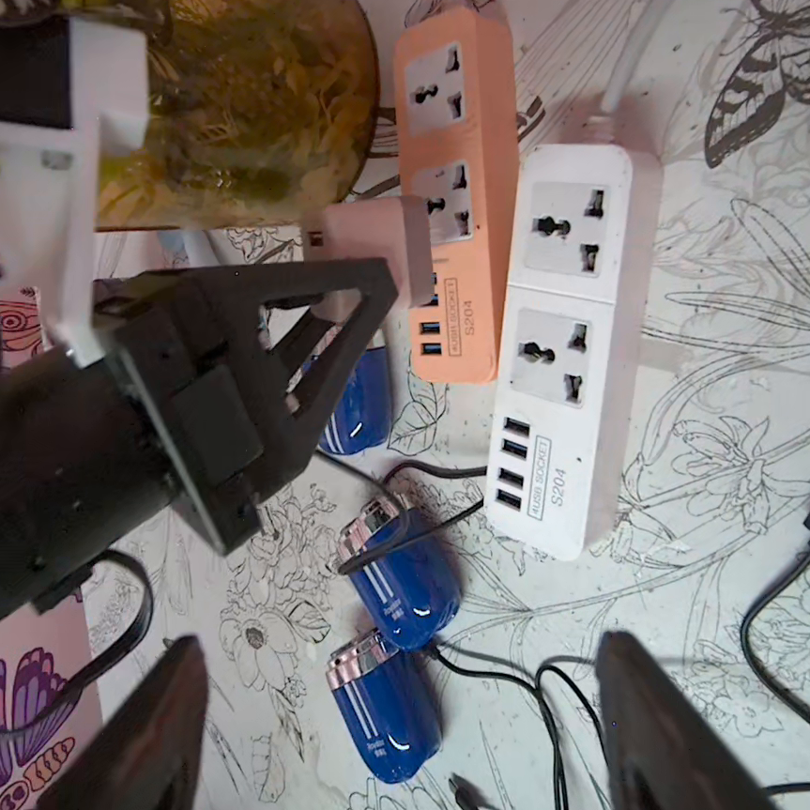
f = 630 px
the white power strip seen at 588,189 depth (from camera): 9.8 in
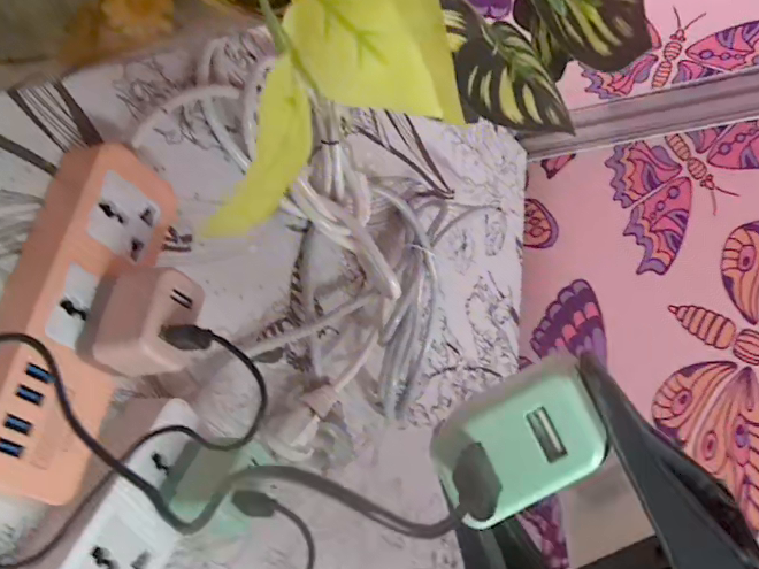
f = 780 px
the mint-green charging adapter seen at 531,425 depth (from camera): 7.4 in
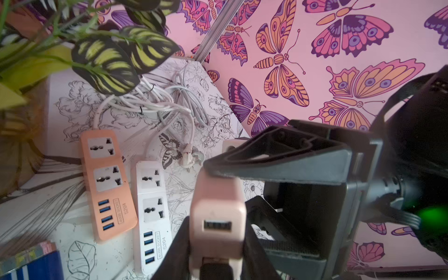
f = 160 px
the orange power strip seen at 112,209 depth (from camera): 8.8 in
